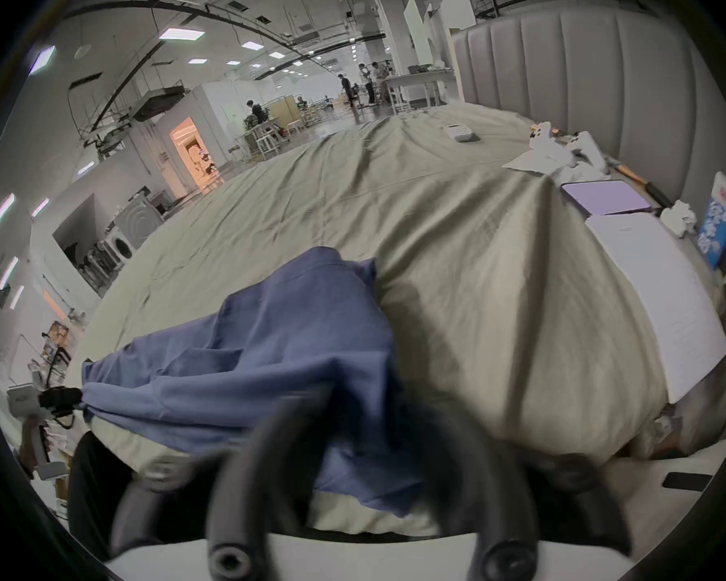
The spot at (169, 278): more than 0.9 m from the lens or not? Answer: no
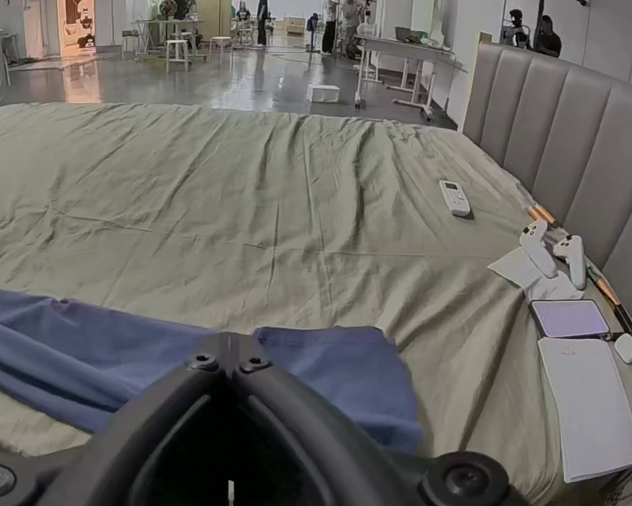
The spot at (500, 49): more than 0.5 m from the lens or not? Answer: yes
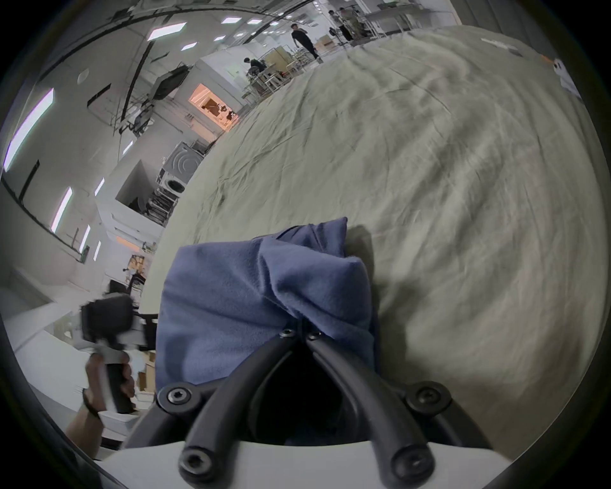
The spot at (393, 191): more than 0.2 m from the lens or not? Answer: no
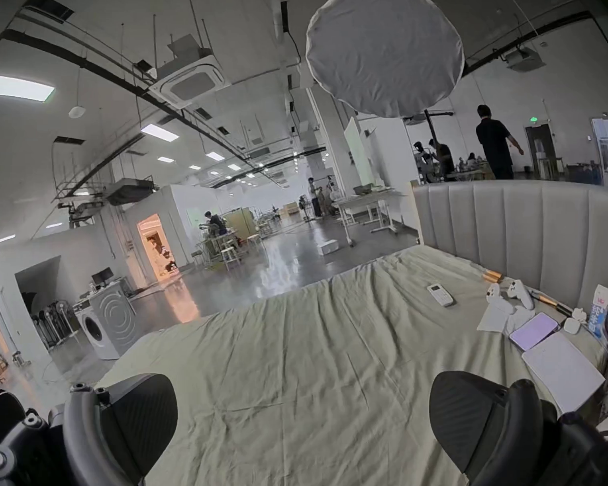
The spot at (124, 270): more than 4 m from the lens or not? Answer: yes
